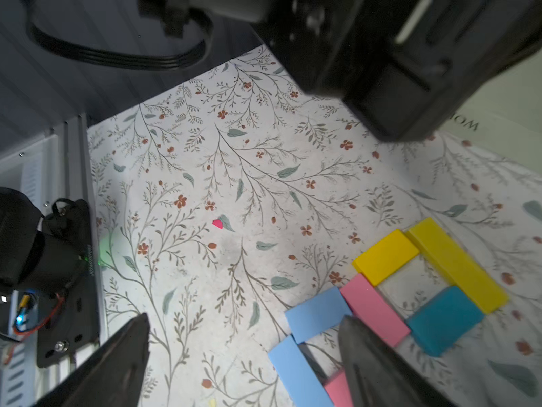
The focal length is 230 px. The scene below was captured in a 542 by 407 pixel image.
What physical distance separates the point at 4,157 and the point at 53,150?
0.11 meters

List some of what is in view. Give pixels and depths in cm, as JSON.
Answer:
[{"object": "pink block", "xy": [372, 309], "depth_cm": 23.3}, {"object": "teal block", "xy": [442, 319], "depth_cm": 22.7}]

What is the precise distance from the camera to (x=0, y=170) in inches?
14.97

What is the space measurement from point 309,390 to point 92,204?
1.216 ft

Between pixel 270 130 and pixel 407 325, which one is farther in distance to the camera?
pixel 270 130

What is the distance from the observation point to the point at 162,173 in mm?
345

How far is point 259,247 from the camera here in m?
0.28

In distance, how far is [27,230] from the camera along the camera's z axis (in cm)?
20.7

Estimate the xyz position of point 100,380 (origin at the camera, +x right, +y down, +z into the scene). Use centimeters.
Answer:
(-5.0, 4.8, 6.2)

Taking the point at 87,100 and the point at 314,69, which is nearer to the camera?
the point at 314,69

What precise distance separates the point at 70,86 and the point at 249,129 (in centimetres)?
35.8

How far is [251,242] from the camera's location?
11.26 inches

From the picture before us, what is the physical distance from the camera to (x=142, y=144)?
1.230 feet

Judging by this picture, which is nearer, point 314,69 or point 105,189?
point 314,69

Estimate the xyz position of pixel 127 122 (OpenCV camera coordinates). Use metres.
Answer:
(-0.272, -0.142, 0.403)

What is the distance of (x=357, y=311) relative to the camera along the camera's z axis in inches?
9.18

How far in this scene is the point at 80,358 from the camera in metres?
0.24

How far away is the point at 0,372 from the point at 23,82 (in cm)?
41.5
